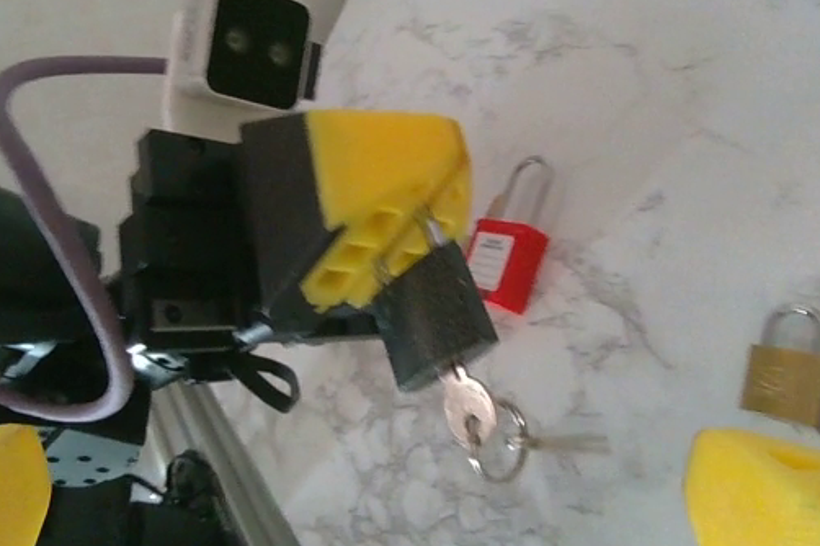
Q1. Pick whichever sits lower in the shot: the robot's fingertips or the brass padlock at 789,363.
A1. the robot's fingertips

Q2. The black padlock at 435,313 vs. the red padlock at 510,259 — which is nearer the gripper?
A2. the black padlock

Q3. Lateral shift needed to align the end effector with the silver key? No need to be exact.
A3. right 1 in

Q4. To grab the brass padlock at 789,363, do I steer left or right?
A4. right

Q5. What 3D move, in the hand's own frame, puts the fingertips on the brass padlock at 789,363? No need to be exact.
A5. right 6 in, down 3 in and forward 4 in

